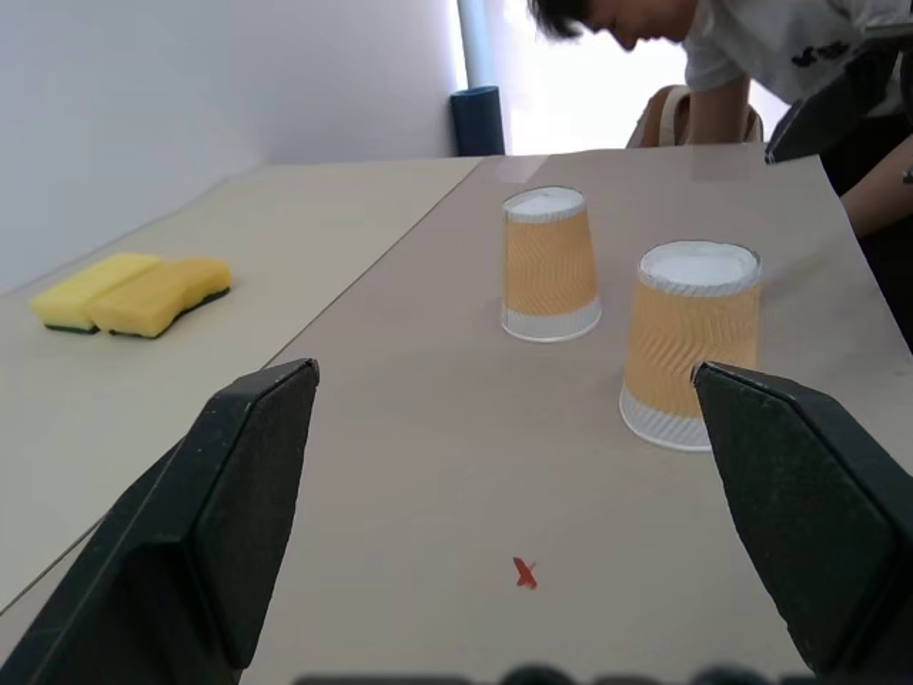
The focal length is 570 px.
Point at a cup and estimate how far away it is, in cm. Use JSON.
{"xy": [695, 313], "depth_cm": 25.1}
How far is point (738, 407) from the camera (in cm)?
8.9
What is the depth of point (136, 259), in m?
0.549
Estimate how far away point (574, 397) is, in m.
0.309
